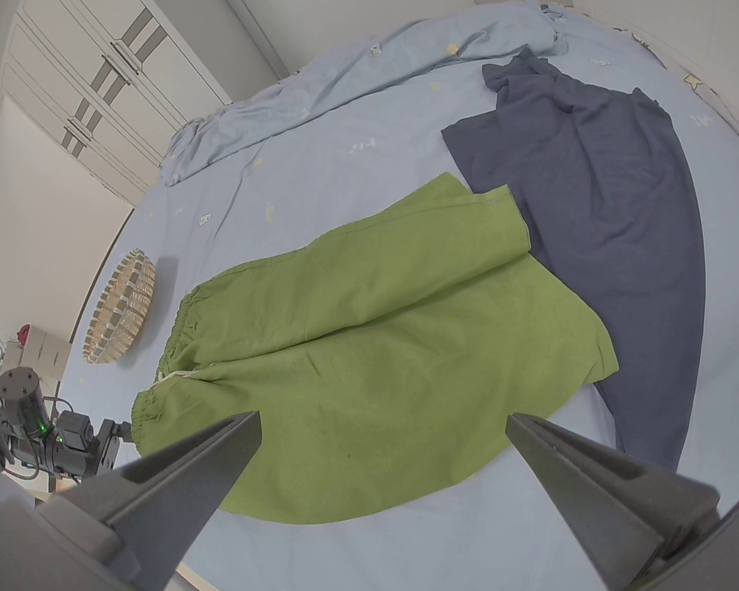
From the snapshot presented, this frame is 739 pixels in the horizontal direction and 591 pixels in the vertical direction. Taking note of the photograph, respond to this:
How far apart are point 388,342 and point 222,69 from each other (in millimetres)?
1513

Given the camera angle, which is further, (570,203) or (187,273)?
(187,273)

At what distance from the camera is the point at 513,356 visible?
197 mm

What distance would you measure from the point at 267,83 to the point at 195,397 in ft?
5.584

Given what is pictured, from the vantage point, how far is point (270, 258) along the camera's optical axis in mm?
374

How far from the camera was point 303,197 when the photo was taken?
42.8 cm

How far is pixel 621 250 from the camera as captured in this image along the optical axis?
0.629 feet

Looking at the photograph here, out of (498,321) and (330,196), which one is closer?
(498,321)

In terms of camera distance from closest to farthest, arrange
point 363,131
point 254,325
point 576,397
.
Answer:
point 576,397 → point 254,325 → point 363,131

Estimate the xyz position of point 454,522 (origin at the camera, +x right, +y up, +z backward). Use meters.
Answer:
(0.065, -0.179, -0.168)

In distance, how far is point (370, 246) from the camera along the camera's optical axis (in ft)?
0.932

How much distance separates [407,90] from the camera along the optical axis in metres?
0.484

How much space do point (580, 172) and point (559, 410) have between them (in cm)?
26.7

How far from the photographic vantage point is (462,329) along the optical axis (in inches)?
8.88

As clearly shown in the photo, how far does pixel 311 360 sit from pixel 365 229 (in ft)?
0.506

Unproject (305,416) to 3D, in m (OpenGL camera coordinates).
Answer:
(-0.060, -0.113, -0.237)

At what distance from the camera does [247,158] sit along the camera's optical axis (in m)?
0.626

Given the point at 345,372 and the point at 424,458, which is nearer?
the point at 424,458

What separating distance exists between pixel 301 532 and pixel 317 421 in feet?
0.378

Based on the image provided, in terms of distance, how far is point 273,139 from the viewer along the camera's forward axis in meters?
0.621

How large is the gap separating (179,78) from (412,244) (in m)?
1.517

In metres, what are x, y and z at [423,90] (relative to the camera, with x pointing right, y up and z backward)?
(0.108, 0.420, -0.462)

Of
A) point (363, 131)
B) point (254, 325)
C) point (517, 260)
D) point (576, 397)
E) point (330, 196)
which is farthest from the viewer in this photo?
point (363, 131)
